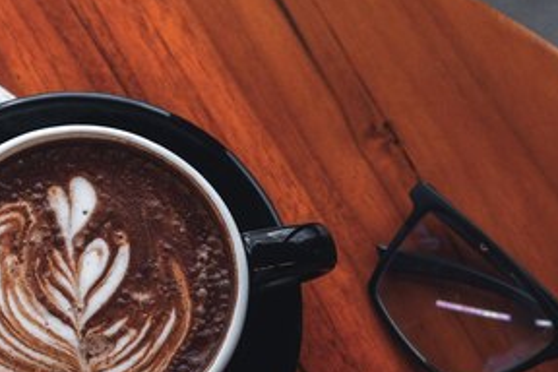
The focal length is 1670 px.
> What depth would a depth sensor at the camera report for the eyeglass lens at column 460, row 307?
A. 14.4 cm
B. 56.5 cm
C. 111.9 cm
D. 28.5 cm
B.
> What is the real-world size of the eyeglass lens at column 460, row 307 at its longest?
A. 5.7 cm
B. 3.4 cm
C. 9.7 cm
A.
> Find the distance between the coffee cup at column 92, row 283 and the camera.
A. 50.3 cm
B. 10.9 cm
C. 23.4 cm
A.
